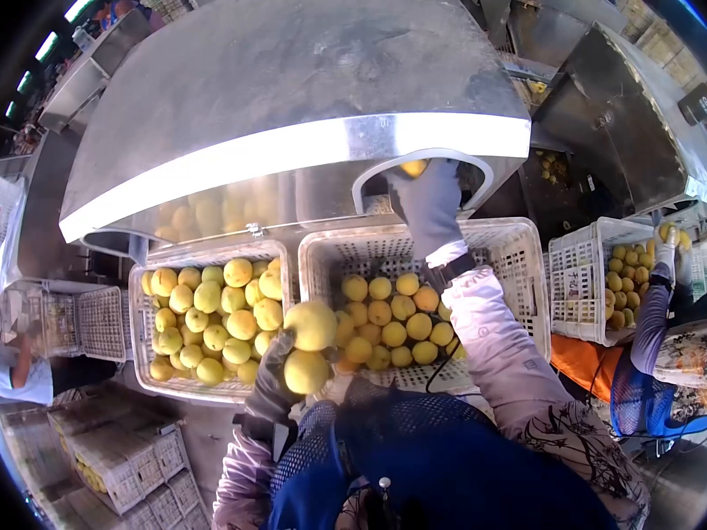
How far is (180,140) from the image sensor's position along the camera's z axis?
274mm

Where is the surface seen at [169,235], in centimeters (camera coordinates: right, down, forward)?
(-51.1, -8.4, 62.4)

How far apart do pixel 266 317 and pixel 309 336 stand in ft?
0.869

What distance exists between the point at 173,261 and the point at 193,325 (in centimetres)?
17.3

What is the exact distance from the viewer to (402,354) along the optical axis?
70.9 cm

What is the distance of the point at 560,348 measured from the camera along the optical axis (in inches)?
24.38

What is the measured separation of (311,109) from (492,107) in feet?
0.668

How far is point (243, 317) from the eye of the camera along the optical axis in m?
0.595

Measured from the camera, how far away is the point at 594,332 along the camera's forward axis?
19.10 inches

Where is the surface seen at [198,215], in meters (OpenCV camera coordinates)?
(-0.407, -0.130, 0.620)

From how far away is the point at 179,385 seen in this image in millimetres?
578

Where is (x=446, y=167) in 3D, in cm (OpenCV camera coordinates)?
(13.0, -13.8, 34.9)

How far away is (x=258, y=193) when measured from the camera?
0.623 meters

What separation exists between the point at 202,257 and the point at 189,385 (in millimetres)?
353

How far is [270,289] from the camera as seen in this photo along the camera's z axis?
1.934 feet

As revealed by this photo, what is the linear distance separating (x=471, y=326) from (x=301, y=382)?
0.799 ft

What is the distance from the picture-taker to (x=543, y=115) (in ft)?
2.514

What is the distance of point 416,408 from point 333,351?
0.145 m
